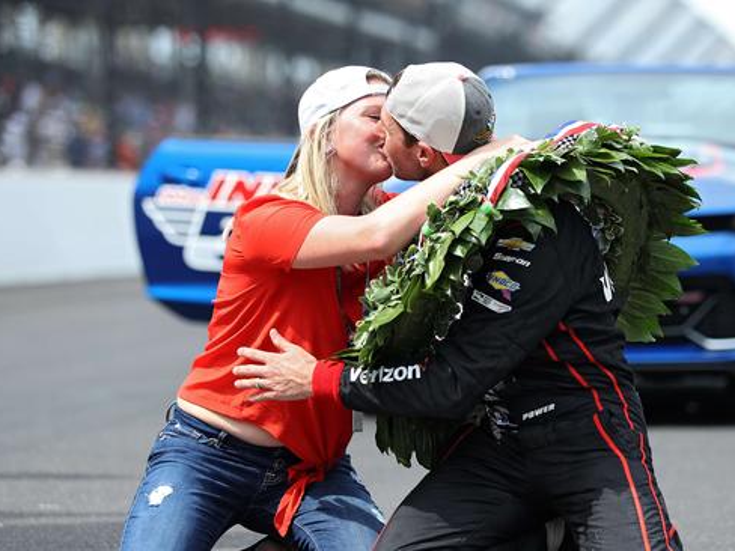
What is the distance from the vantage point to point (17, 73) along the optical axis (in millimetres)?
38146

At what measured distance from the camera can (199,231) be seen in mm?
14795

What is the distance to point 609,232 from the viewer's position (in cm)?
719

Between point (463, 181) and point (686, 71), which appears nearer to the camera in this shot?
point (463, 181)

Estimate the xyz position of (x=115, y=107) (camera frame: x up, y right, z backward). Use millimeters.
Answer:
(2286, -3434, -42992)

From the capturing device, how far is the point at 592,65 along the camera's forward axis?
58.9 feet

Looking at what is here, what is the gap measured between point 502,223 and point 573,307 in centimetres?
26

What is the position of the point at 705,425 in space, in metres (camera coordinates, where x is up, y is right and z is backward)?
(-0.73, 1.65, -15.41)

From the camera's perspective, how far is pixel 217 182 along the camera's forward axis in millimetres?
14787

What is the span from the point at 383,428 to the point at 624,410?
28.0 inches

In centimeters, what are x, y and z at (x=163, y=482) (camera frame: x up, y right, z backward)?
(-50, -49, -760)

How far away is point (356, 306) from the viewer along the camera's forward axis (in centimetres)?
796

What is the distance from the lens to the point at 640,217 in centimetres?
740

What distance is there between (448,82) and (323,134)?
879mm

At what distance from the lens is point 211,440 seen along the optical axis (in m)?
7.73

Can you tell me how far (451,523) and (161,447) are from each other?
3.54ft

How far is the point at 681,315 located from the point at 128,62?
30.5 metres

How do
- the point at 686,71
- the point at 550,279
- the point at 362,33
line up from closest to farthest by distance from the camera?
the point at 550,279
the point at 686,71
the point at 362,33

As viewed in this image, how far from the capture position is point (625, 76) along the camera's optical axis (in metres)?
17.8

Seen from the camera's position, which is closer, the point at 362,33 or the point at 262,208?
the point at 262,208

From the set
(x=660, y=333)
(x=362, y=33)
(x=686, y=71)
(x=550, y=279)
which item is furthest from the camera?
(x=362, y=33)

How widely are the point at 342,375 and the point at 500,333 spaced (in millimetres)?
415

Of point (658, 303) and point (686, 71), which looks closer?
point (658, 303)
